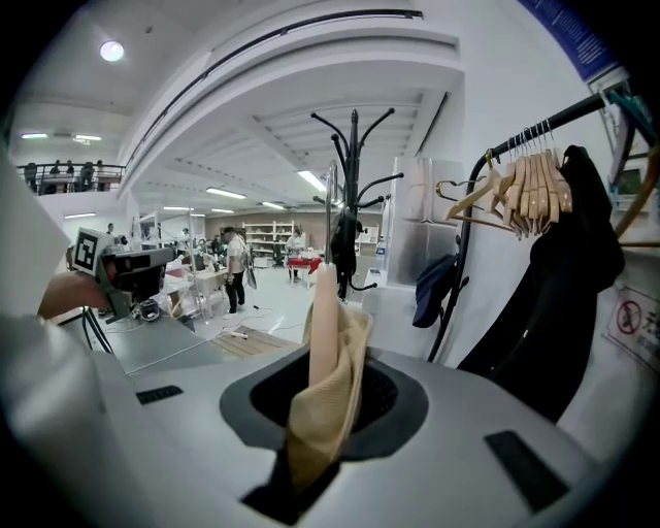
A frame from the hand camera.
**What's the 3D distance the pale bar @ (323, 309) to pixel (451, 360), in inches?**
roughly 42.2 inches

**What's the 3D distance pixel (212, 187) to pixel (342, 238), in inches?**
roughly 162.7 inches

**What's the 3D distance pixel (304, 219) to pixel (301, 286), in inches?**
roughly 77.7 inches

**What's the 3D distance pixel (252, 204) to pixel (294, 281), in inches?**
roughly 106.7 inches

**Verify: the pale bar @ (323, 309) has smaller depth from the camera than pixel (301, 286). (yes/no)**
yes

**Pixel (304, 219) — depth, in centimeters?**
roughly 450.3 centimeters

